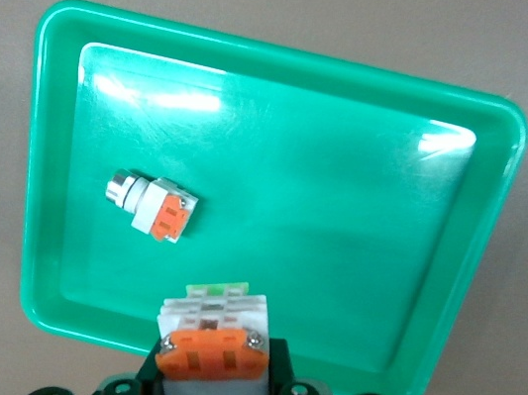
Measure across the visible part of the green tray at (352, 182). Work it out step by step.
Actual size ≈ 33.3 cm
Edge pixels: (29, 158), (478, 262)
Apparent size = √((478 - 29)² + (262 - 158)²) = 461 px
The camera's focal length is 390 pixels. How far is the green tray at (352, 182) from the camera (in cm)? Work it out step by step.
Distance from the camera = focal length × actual size / apparent size = 390 × 33.3 / 461 = 28.2 cm
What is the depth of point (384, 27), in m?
0.261
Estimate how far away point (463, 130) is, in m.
0.275
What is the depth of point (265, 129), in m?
0.284
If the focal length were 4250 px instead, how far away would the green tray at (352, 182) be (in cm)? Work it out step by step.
Distance from the camera = focal length × actual size / apparent size = 4250 × 33.3 / 461 = 307.0 cm
